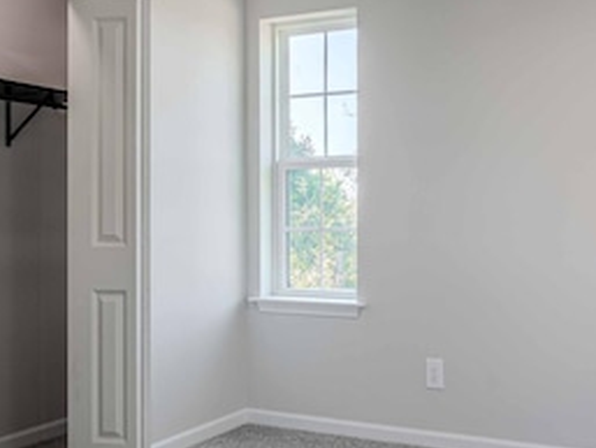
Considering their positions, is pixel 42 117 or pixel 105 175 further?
pixel 42 117

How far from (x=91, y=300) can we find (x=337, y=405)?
1356 mm

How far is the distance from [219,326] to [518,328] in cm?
157

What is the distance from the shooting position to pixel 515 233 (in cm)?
361

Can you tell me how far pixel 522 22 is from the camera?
3563 mm

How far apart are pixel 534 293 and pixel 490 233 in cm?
36

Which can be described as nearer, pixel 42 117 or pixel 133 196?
pixel 133 196

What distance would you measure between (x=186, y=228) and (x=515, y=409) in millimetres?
1829

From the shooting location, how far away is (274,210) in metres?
4.49

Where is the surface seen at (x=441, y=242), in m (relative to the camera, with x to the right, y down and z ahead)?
(0.71, 0.09, 3.83)

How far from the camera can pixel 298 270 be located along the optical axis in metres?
4.41

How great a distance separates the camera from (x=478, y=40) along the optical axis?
12.1 ft

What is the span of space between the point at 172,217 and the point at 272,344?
0.91m

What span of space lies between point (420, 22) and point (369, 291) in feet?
4.52

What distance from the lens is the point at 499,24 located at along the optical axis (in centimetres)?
363

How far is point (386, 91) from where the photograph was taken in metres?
3.98

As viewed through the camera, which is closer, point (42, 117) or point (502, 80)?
point (502, 80)

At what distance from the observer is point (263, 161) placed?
4.44 meters

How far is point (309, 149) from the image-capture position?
435cm

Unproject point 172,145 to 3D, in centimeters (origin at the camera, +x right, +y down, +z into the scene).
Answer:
(-58, -38, 400)

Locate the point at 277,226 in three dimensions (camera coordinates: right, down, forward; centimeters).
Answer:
(-9, 1, 447)
